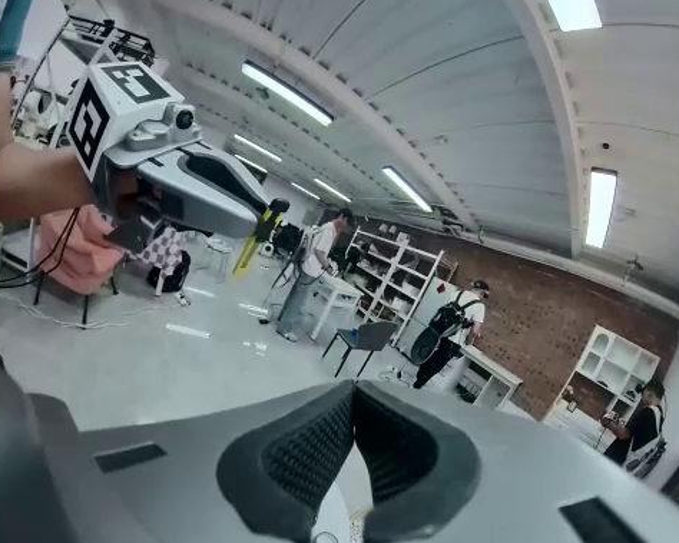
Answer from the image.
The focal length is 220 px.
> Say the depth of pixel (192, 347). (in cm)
From the lens, pixel (192, 347) is about 160.2 cm away.
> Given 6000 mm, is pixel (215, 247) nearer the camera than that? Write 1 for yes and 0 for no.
1
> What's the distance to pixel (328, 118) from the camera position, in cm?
Pixel (328, 118) appears at a camera distance of 223.2 cm.
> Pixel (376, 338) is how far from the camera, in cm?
Relative to the camera, pixel (376, 338) sits at a depth of 211.9 cm.
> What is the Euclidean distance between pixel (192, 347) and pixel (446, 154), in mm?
A straight line from pixel (192, 347) to pixel (446, 154) would be 3411 mm long.
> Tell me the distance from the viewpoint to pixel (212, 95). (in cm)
In this image, the depth of pixel (212, 95) is roughly 337.9 cm.
